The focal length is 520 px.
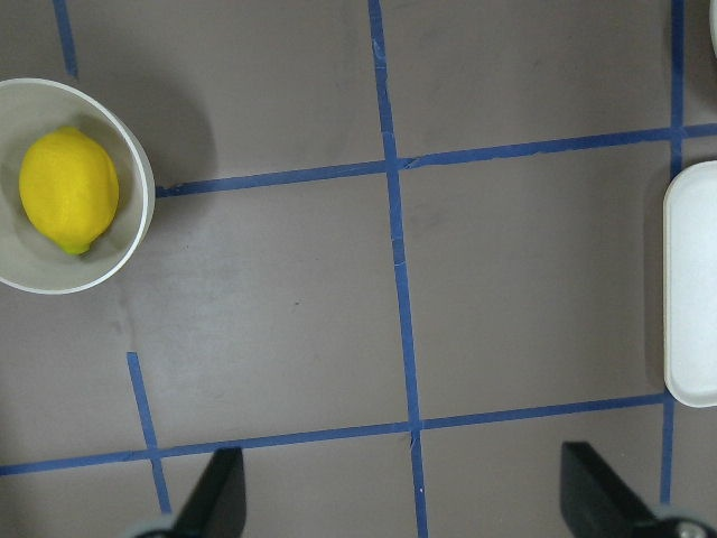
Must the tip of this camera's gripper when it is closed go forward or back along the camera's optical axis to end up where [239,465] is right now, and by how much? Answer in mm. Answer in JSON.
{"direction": "back", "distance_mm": 20}

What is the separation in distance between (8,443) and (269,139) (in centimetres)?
37.5

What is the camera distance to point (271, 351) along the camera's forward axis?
0.465m

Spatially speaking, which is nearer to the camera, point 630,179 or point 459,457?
point 630,179

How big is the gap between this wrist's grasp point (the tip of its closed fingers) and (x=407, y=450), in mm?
350

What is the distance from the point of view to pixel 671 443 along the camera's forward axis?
0.494 m

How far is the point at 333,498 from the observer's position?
0.500m

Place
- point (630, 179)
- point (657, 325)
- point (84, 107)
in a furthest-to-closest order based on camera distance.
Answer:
point (657, 325), point (630, 179), point (84, 107)

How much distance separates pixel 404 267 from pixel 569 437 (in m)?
0.230

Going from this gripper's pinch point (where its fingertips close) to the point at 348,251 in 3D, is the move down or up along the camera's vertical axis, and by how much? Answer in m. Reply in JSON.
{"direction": "up", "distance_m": 0.072}

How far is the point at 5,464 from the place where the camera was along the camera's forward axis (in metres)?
0.485

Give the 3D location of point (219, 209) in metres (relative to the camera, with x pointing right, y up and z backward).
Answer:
(-0.123, 0.047, -0.436)

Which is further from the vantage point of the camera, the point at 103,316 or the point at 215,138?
the point at 103,316

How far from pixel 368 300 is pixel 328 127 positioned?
152 millimetres

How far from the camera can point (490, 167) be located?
17.03 inches

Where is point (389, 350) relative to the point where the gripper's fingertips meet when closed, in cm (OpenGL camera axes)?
(1.1, -1.6, -30.8)

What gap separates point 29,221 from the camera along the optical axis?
41.9cm

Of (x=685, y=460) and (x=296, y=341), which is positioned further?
(x=685, y=460)

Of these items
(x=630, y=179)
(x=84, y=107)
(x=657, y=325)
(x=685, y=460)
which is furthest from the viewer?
(x=685, y=460)

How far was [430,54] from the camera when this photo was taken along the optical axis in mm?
411

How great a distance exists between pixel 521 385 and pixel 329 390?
0.176 metres

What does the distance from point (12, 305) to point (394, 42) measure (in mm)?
397

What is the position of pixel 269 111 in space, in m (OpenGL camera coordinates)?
(-0.078, 0.125, -0.419)

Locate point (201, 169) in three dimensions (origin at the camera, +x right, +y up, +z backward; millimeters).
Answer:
(-136, 79, -429)

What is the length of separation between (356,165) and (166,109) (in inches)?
6.30

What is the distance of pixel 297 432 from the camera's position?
48.4cm

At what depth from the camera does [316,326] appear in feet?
1.512
